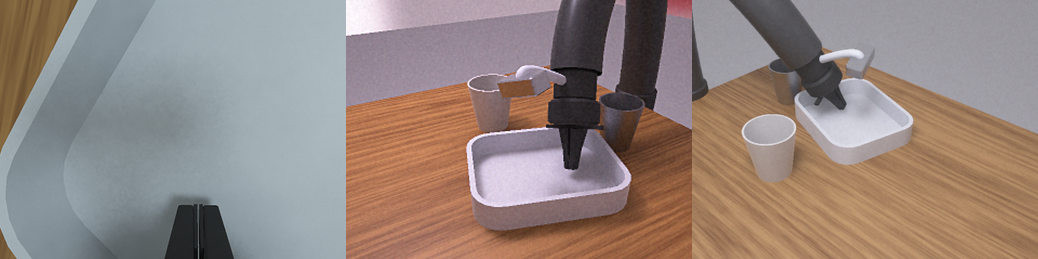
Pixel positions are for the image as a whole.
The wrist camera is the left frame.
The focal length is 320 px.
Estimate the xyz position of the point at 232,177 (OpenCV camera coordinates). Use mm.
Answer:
(27, 21, 141)

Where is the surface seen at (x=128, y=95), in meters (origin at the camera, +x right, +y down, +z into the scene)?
(-0.022, -0.017, 0.157)

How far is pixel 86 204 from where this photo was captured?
0.175 metres

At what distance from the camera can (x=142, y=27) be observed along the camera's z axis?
5.92 inches

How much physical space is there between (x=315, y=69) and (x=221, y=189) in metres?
0.065

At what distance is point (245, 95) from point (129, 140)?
61 mm

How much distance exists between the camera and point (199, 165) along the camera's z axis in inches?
5.77

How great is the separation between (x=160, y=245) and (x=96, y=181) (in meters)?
0.047

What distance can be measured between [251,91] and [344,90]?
1.42 inches

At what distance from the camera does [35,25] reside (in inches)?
7.04

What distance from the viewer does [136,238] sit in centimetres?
16.5

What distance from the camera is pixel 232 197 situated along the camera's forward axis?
14.2cm

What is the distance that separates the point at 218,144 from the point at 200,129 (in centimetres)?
1.1

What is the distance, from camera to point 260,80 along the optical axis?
0.132 m

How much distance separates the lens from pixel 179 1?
0.464 ft

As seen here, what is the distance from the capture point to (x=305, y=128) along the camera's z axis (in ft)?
0.415

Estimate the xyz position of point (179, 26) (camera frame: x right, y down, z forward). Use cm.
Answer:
(0.3, -4.7, 14.3)
